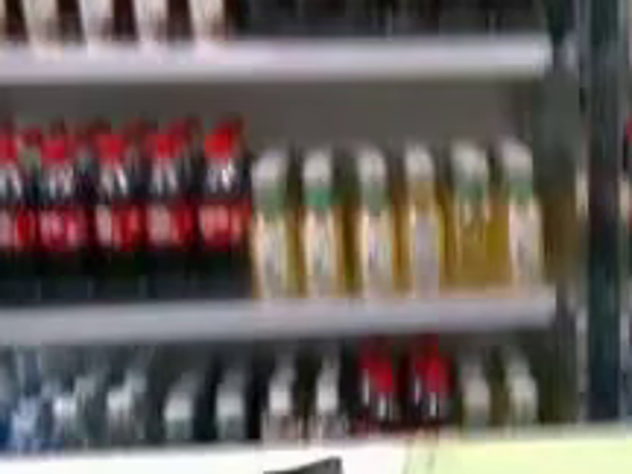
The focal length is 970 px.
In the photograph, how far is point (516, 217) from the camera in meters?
1.243

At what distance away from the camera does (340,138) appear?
1.396 meters

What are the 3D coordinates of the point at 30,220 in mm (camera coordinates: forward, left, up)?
(1216, 328, 19)

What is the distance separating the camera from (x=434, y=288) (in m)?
1.235

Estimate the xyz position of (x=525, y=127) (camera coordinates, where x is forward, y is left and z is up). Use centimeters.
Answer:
(138.4, -30.8, 16.0)

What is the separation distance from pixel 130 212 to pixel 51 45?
22.4 cm

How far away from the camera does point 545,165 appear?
134.0 cm

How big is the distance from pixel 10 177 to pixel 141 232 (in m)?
0.159

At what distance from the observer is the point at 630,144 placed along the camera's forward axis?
1201mm

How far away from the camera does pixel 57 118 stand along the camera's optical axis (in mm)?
1402

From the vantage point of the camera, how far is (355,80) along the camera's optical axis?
137.4cm

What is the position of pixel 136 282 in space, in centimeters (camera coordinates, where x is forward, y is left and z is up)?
(124.9, 21.4, -5.6)

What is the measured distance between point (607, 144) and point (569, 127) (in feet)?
0.196

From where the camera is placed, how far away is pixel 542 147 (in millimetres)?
1348

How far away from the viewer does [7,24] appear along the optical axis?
1.244 meters
